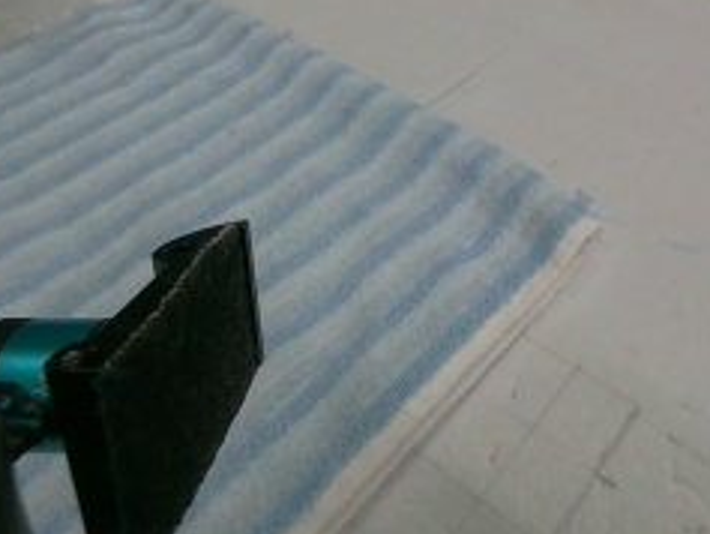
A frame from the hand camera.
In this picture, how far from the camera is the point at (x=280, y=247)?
22.2 cm.
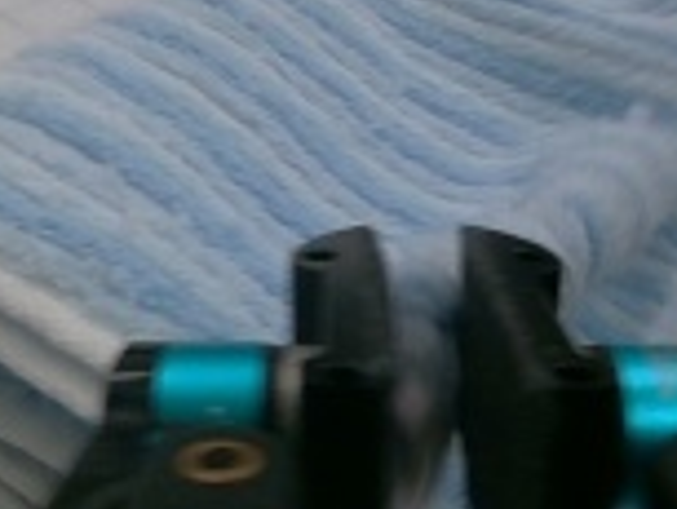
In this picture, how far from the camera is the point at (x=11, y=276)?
10.8 cm.
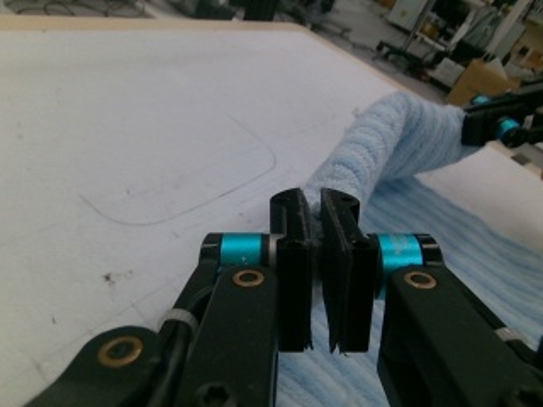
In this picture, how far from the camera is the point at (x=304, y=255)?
7.8 cm.
